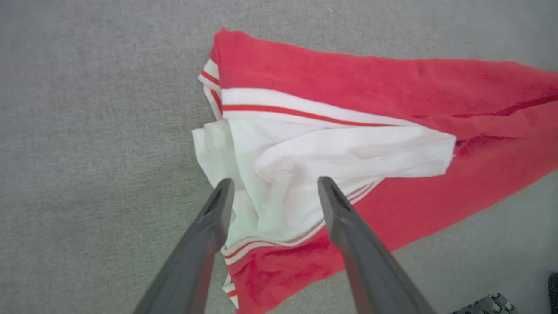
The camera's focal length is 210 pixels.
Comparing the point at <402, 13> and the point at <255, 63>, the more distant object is the point at <402, 13>.
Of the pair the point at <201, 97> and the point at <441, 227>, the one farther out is the point at <441, 227>.
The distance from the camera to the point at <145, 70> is 15.7 cm.
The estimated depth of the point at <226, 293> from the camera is 15.0 cm.
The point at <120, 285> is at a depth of 13.7 cm.
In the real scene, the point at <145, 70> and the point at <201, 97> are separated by 4.6 cm, point to point.
